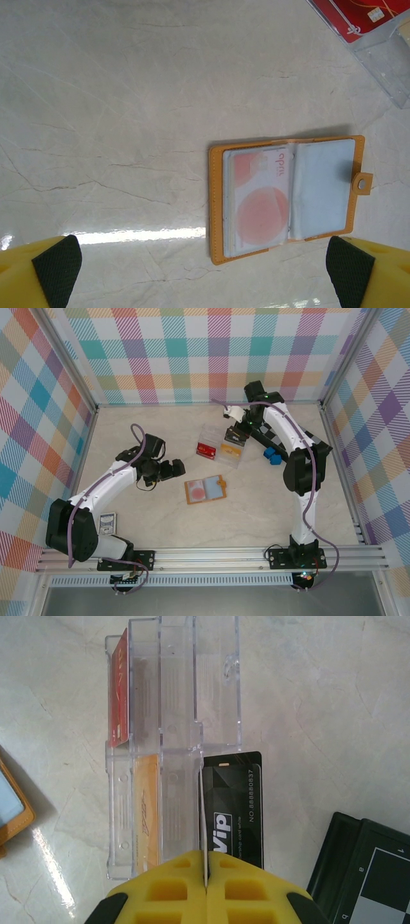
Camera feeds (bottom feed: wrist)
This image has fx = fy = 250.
[request] How do the black-and-grey chequered board @ (369, 873) and the surface at (300, 844) compare, which is closer to the camera?
[reply] The black-and-grey chequered board @ (369, 873).
[request] Could you check if the surface at (80, 661) is closer to the camera than 35 centimetres? (Y/N)
[reply] Y.
[request] Please report the distance between the lens and the surface at (102, 817).
[reply] 23.0 centimetres.
